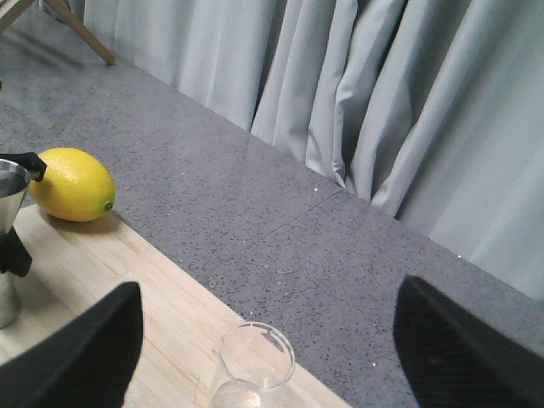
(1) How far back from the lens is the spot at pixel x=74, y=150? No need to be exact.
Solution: 395 millimetres.
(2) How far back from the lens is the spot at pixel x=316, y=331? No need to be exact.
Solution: 393 millimetres.
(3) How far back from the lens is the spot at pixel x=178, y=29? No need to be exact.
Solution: 776 millimetres.
